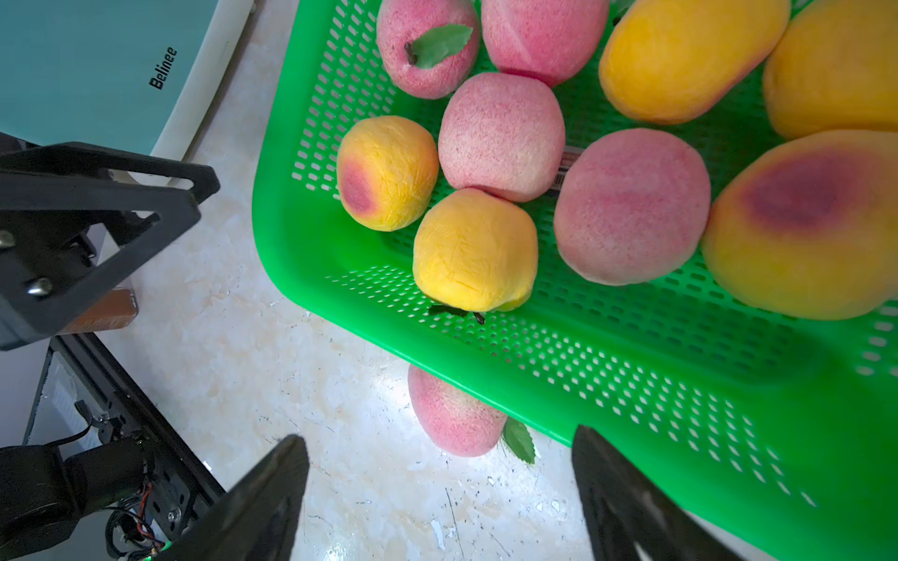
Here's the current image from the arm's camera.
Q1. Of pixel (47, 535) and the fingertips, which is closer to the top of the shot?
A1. the fingertips

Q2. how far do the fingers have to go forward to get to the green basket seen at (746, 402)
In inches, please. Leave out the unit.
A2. 2.5

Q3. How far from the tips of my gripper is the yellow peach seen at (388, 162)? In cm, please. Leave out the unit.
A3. 15.8

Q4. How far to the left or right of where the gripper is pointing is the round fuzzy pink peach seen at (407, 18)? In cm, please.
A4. 2.3 left

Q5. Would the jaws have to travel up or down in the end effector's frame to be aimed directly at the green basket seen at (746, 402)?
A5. down

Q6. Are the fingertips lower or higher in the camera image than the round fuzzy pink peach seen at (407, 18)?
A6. lower

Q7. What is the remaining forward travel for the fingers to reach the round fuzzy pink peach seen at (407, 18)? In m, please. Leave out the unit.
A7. 0.191

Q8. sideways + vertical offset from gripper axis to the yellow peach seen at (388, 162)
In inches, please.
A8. 1.3 left, 2.2 up

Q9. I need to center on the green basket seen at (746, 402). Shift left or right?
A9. right

